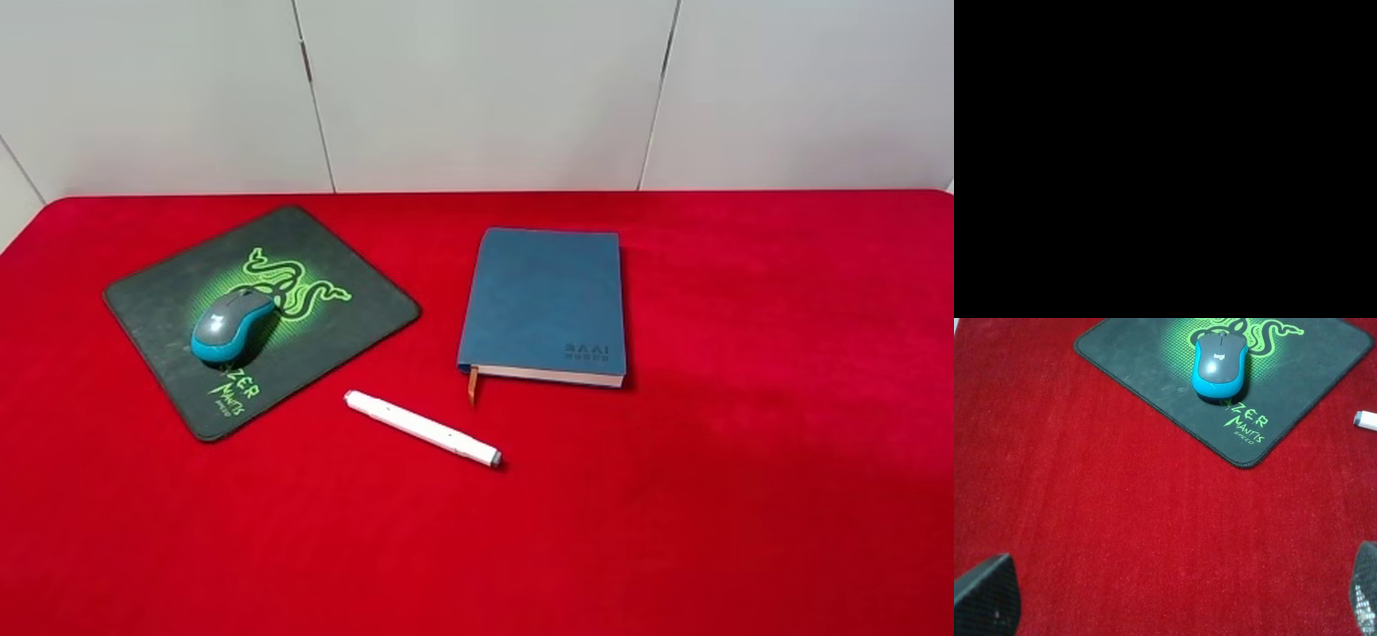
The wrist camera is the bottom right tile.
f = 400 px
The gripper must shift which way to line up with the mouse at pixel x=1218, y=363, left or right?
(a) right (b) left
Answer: a
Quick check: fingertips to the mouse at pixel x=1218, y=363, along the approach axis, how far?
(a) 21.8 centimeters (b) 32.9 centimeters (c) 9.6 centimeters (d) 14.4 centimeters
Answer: b
